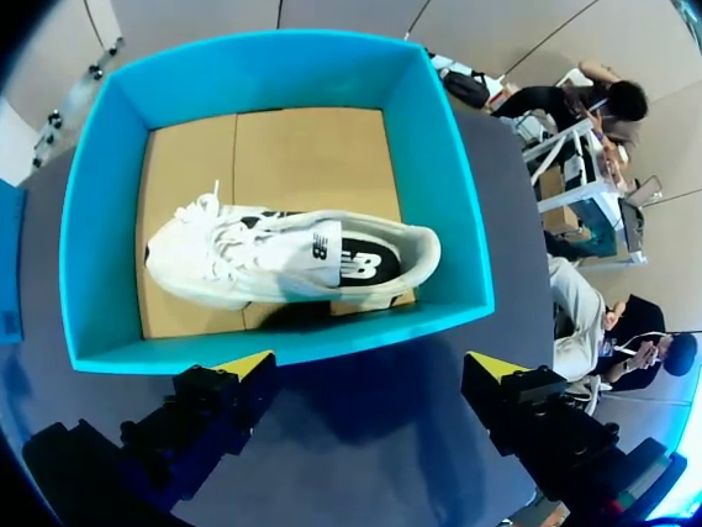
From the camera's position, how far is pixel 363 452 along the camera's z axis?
287 mm

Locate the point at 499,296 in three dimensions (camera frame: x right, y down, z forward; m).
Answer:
(0.235, 0.054, 0.364)

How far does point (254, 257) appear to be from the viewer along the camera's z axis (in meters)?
0.197

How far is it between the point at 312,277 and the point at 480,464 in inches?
18.13

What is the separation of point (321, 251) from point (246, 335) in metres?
0.119

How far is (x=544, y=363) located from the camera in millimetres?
381

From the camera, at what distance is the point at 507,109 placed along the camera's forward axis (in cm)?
126.4

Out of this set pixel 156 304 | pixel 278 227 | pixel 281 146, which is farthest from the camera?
pixel 281 146

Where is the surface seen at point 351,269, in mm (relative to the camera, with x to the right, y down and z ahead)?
(0, 6, 255)

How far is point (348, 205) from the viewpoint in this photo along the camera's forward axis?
317 mm

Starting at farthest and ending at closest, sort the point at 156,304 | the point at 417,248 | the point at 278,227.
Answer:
the point at 156,304 → the point at 417,248 → the point at 278,227

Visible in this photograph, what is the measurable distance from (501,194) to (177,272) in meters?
0.486

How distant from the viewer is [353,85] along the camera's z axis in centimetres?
28.1

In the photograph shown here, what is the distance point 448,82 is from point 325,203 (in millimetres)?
1725

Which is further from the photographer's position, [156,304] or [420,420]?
[420,420]

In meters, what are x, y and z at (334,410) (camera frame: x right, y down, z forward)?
(-0.023, 0.182, 0.287)

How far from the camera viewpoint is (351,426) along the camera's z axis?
289mm

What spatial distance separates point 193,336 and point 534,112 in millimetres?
2350

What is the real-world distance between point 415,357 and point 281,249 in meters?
0.226

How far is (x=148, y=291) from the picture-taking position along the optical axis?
24.7cm

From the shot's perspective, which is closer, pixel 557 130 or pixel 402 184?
pixel 402 184

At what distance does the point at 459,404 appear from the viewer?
32.6 centimetres
